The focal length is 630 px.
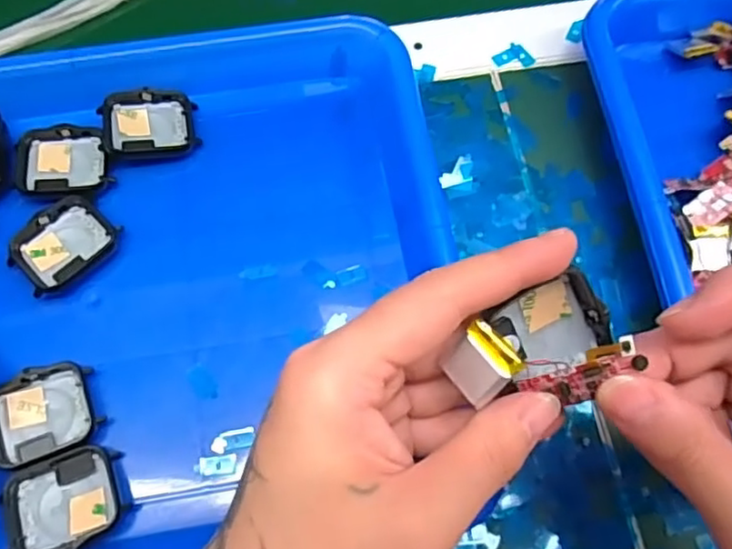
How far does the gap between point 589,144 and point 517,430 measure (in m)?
0.20

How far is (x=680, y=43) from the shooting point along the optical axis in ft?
1.13

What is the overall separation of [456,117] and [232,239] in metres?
0.14

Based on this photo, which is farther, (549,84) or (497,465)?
(549,84)

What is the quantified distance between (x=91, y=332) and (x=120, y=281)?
2.7 centimetres

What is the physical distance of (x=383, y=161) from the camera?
1.054ft

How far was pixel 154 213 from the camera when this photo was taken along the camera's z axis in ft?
0.99

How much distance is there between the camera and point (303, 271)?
300 mm

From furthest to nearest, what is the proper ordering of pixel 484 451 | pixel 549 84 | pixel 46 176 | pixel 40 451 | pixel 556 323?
pixel 549 84 → pixel 46 176 → pixel 40 451 → pixel 556 323 → pixel 484 451

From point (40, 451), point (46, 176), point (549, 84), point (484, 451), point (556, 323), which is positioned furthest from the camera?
point (549, 84)

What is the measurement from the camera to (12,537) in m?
0.24

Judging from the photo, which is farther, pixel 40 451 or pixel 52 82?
pixel 52 82

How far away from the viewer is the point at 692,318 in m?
0.18

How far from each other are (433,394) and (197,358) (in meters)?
0.12

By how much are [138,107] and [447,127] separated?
0.16 metres

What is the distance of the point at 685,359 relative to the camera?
195 mm

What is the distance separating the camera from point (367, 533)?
0.545 ft

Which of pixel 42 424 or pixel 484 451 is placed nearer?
pixel 484 451

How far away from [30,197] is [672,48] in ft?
1.12

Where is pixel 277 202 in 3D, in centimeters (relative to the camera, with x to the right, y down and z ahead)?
(-4.4, -3.6, 31.2)

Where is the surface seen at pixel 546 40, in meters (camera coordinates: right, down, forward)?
(0.102, -0.132, 0.359)

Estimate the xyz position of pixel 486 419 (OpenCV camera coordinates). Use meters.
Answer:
(0.036, 0.043, 0.189)

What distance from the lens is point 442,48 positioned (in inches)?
13.94
